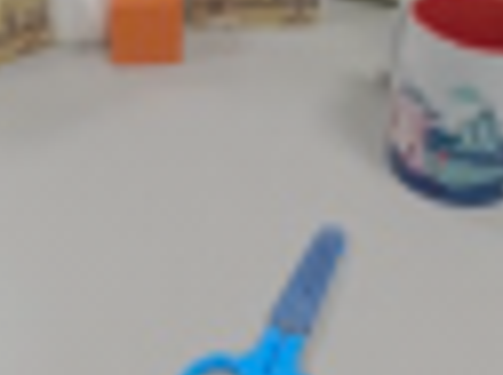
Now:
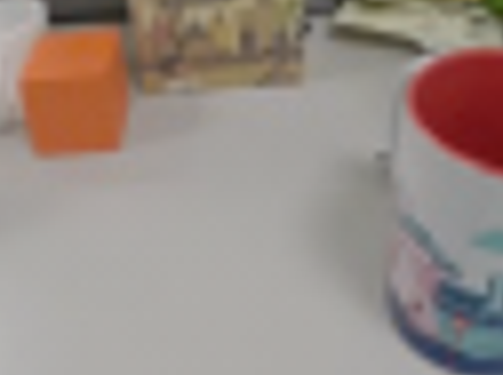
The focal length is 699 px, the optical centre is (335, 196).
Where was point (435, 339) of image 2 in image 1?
[422, 173]
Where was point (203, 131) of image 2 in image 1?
[243, 54]
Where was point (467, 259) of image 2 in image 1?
[446, 107]
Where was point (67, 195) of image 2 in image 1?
[144, 91]
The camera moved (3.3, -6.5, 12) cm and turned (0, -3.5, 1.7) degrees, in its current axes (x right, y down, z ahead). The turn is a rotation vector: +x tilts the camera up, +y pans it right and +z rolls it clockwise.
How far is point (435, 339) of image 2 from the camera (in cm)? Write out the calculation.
In image 1: (422, 173)
Lens distortion: small
With the camera's turn undone = (422, 173) rotated by (0, 3.5, -1.7) degrees = (465, 170)
Shift in y = 170 − 339 = -169 px
Pixels from centre = 170 − 196 = -26 px
Depth = (focal length × move down − pixels from centre × move ahead) ÷ shift = (699 × (-6.5) − (-26) × 12) ÷ (-169) = (-4543.5 − (-312)) ÷ (-169) = -4231.5 ÷ (-169) = 25.0 cm
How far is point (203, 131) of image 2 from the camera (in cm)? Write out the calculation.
In image 1: (243, 54)
Lens distortion: small
With the camera's turn undone = (243, 54) rotated by (0, 3.5, -1.7) degrees = (282, 57)
Shift in x = 282 − 203 = 79 px
Pixels from centre = 282 − 335 = -53 px
Depth = (focal length × move right − pixels from centre × move ahead) ÷ shift = (699 × 3.3 − (-53) × 12) ÷ 79 = (2306.7 − (-636)) ÷ 79 = 2942.7 ÷ 79 = 37.2 cm
